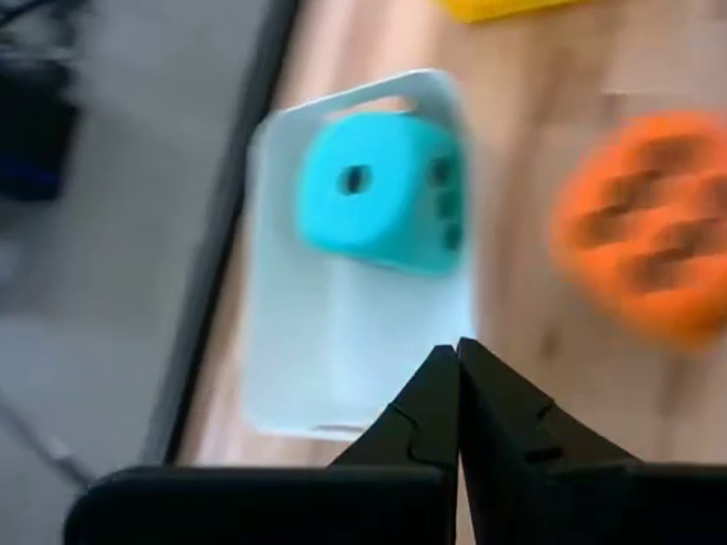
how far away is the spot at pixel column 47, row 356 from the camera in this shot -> 231.1cm
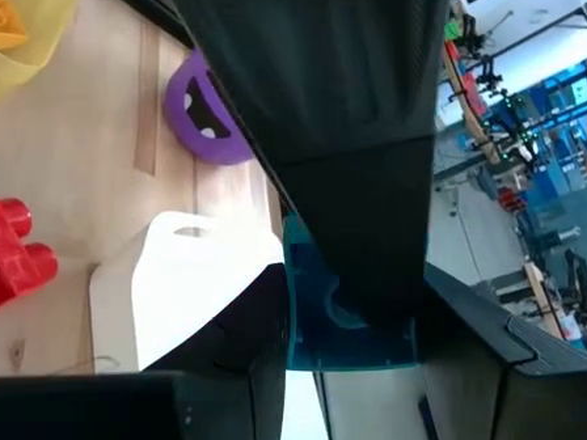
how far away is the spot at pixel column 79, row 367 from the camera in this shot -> 28.8cm
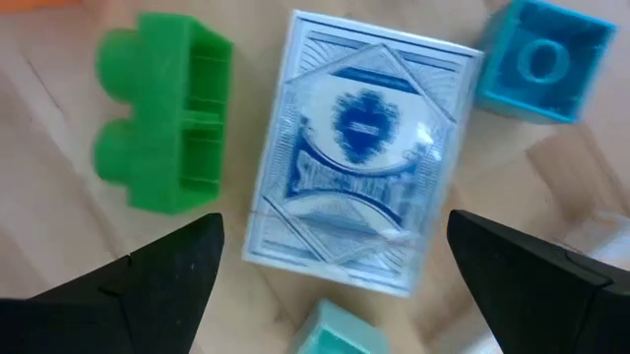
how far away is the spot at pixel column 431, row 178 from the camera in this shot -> 11.2cm
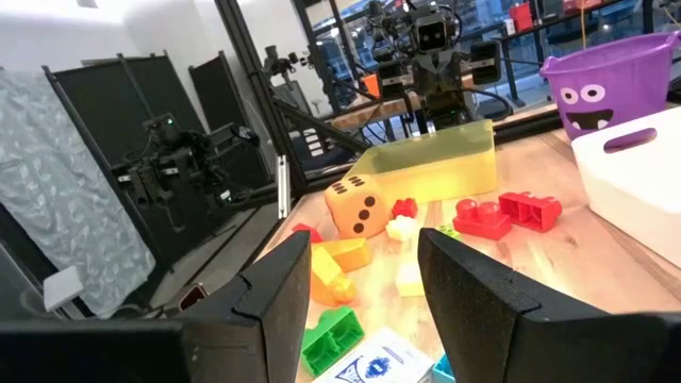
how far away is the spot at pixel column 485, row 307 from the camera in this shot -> 6.8cm
